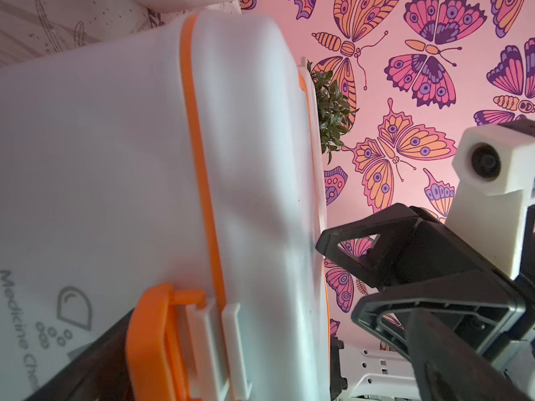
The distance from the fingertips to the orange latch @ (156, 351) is 1.7 inches.
